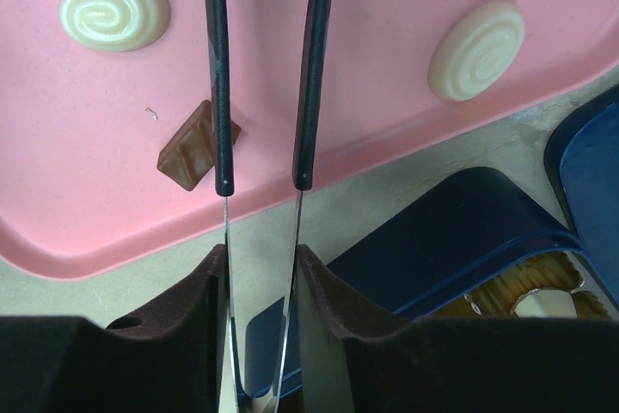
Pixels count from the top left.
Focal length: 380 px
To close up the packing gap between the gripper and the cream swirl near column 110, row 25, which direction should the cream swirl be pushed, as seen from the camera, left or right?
right
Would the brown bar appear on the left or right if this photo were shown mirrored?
right
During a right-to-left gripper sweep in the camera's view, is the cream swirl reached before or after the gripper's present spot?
after
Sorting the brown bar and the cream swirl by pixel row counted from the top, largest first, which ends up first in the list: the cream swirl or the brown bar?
the brown bar
